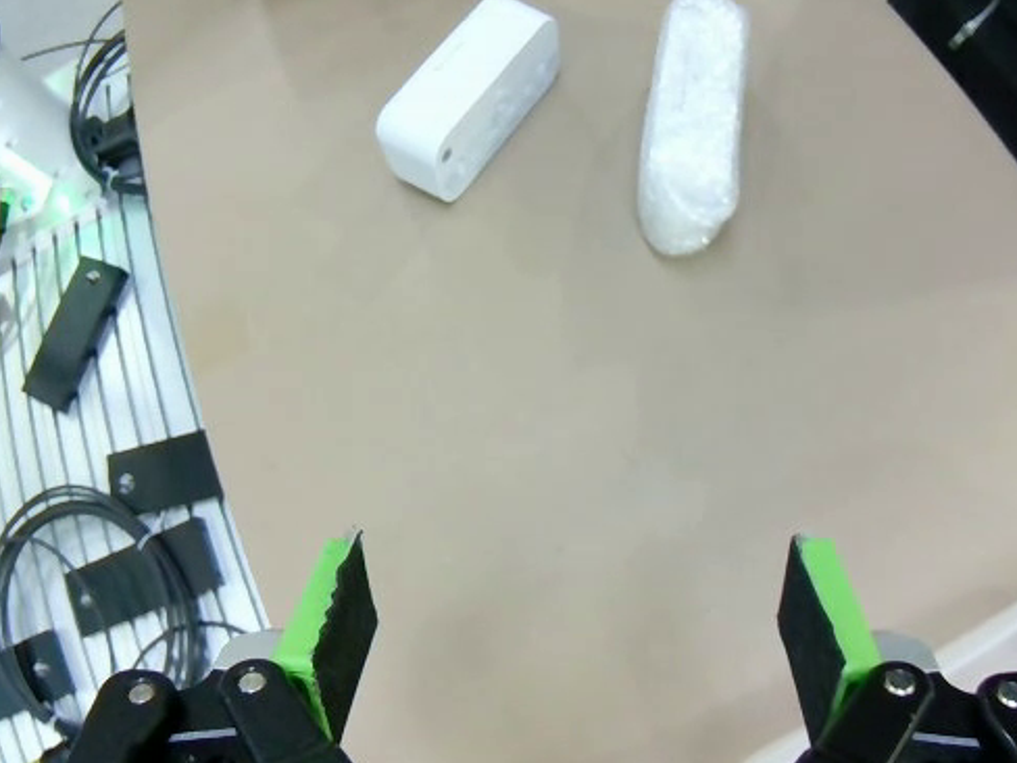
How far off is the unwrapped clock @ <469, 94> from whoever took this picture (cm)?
About 43.7 centimeters.

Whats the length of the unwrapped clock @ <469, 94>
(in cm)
About 14.1 centimeters.

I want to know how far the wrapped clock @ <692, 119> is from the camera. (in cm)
About 41.1 centimeters.

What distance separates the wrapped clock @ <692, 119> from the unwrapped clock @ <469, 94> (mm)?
About 133 millimeters.

